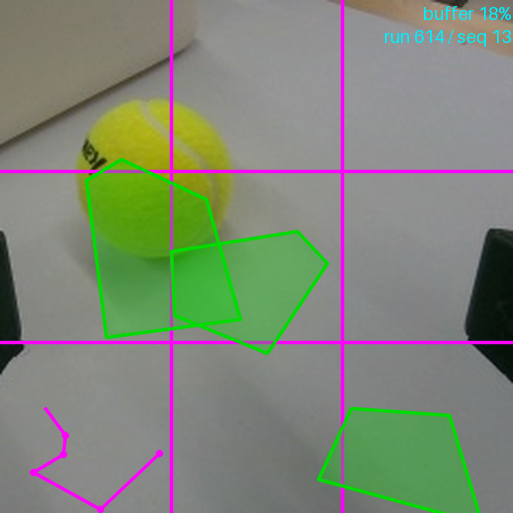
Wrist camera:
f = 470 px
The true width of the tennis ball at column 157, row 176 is 6 centimeters.
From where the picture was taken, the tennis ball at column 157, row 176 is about 17 centimeters away.
